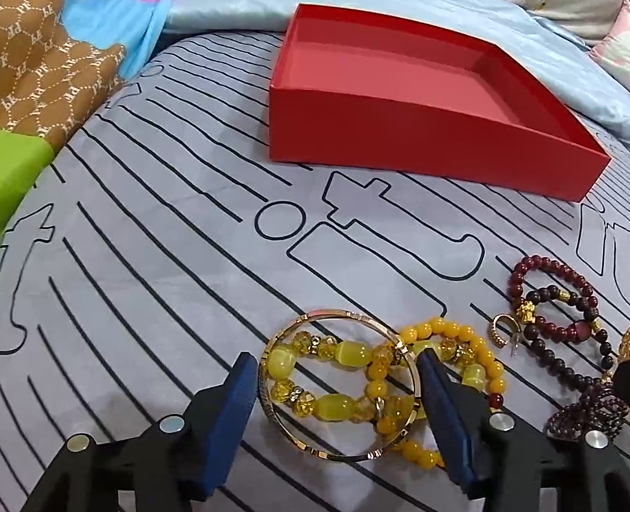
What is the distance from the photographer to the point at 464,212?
0.188 m

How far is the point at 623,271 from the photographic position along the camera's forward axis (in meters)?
0.177

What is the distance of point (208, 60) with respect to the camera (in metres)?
0.288

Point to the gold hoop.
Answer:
(339, 383)

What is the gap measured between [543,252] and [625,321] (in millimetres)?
82

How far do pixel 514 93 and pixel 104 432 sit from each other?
0.423 metres

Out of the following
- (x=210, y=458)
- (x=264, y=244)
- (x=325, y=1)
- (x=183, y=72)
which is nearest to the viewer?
(x=210, y=458)

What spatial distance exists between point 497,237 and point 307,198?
0.112m

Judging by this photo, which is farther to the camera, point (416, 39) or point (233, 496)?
point (416, 39)

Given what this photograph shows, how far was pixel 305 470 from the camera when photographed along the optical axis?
0.105 meters

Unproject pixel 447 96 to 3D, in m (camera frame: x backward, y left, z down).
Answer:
(-0.286, -0.125, -0.155)

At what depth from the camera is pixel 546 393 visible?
12.6cm

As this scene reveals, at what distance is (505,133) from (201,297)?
0.186m

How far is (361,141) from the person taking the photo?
0.601 feet

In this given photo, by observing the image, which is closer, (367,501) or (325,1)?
(367,501)

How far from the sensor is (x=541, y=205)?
204 millimetres

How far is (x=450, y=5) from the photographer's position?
0.498 meters

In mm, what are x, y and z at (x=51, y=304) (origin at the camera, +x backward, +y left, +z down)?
(-127, 128, 22)
